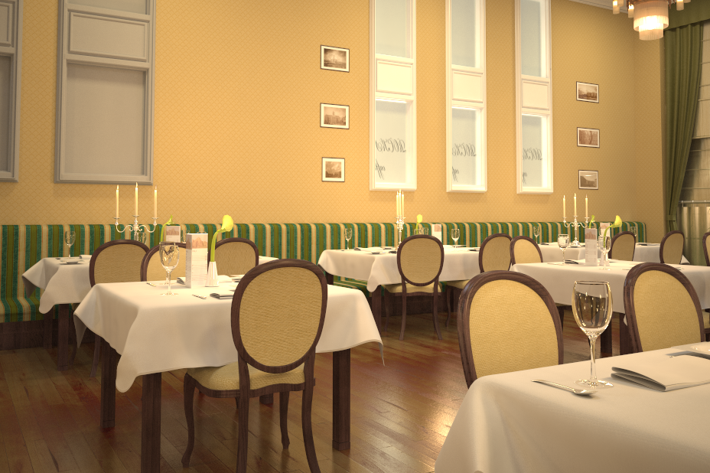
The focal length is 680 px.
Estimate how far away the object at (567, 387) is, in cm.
148.5
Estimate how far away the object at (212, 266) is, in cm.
354.0
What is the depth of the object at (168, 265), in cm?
367.8
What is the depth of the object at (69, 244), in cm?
570.4
